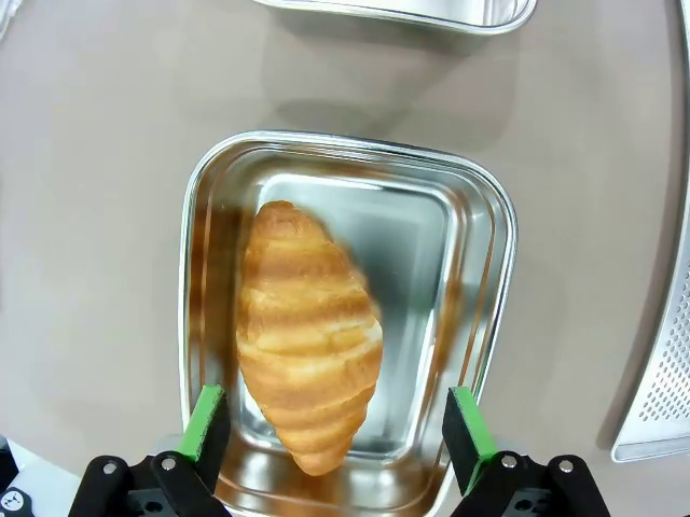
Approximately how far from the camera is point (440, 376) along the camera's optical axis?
19.2 cm

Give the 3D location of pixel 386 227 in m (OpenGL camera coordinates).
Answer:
(0.020, 0.019, -0.188)

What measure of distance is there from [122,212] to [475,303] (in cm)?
19.5

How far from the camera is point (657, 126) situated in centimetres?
16.6

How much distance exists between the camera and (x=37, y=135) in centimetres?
19.0

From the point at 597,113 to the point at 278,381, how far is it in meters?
0.21

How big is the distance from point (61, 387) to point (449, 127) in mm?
323

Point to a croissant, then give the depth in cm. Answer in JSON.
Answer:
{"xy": [307, 345], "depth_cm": 16.2}

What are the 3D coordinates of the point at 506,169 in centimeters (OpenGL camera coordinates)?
(8.0, 4.9, -18.1)

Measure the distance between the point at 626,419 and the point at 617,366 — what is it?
4.6 centimetres

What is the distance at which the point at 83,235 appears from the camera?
205 mm

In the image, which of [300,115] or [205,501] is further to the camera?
[300,115]

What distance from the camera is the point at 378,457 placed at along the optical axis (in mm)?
210

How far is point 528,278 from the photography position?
0.19 metres

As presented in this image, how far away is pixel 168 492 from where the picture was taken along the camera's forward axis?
0.07 meters

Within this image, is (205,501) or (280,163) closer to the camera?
(205,501)

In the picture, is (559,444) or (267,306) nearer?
(267,306)

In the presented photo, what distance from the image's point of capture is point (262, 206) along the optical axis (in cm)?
18.5
